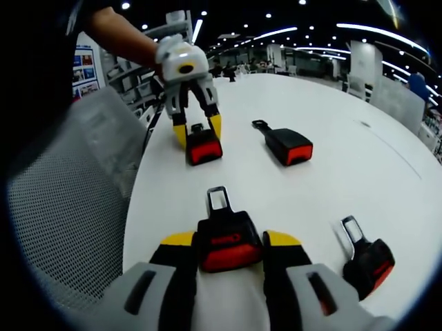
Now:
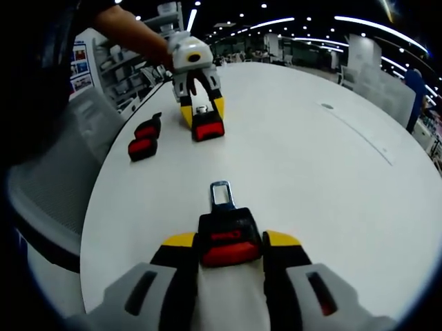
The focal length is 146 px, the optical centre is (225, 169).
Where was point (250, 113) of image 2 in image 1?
[313, 132]
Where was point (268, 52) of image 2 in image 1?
[273, 63]
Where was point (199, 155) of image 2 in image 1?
[297, 184]
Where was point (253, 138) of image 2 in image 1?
[334, 162]
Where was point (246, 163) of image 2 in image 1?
[345, 192]
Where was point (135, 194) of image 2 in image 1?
hidden
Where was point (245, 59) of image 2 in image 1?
[250, 71]
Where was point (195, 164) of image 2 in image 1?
[299, 197]
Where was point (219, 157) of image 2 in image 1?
[320, 186]
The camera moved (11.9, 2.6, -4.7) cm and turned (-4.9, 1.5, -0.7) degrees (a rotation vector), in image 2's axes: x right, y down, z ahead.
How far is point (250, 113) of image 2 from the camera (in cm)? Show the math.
Match in image 1: (313, 132)
Lens distortion: too large to triangulate
Estimated depth ≈ 29.7 cm
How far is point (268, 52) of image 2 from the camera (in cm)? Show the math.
Match in image 1: (273, 63)
Lens distortion: too large to triangulate
Estimated depth ≈ 402.5 cm
